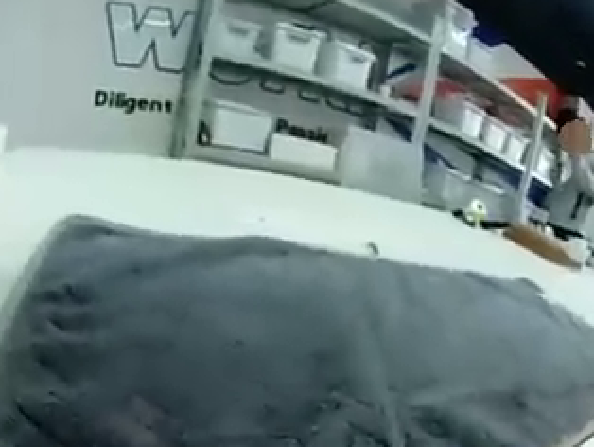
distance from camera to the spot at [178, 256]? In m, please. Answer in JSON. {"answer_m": 0.31}
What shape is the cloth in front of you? It is roughly rectangular.
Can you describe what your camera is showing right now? A grey, soft-looking cloth is spread out on a white surface, with metal shelves of white bins and a wall with lettering behind it.
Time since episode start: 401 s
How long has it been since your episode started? It has been 401 seconds since the episode started.
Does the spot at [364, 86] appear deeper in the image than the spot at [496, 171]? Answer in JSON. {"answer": false}
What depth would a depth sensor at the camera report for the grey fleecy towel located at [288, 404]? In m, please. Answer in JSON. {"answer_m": 0.18}
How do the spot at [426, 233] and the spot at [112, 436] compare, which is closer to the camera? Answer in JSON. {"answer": "spot at [112, 436]"}
